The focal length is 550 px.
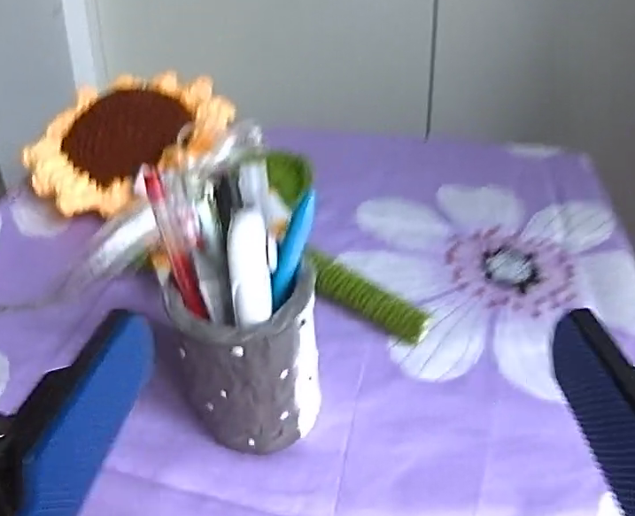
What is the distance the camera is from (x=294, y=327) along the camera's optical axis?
9.37 inches

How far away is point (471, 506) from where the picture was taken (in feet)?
0.821

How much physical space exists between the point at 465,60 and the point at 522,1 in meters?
0.117

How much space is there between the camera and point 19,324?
0.352 m

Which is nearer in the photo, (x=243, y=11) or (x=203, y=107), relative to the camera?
(x=203, y=107)

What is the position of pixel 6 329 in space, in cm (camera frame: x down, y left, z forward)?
(6.0, 22.3, 34.7)

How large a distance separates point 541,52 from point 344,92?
0.289m

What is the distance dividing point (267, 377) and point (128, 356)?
0.464 ft

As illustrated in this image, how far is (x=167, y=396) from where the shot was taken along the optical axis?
31.2 cm

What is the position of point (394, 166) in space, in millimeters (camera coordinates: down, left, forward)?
(-88, -75, 522)

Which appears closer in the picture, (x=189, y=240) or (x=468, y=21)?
(x=189, y=240)

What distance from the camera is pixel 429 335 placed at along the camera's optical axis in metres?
0.348

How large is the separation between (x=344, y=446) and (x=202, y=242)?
134mm

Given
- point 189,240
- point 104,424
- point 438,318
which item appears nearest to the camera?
point 104,424

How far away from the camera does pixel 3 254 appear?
41.7cm

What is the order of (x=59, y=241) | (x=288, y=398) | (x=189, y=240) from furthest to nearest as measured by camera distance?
(x=59, y=241) > (x=288, y=398) > (x=189, y=240)

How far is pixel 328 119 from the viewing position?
79.4 cm

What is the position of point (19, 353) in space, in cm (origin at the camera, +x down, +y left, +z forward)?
(7.3, 20.3, 33.1)

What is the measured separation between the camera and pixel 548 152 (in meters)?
0.537

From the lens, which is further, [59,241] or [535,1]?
[535,1]

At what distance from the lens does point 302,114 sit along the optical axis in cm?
79.6

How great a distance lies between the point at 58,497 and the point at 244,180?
0.194 m

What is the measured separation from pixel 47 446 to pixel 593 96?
0.802 m
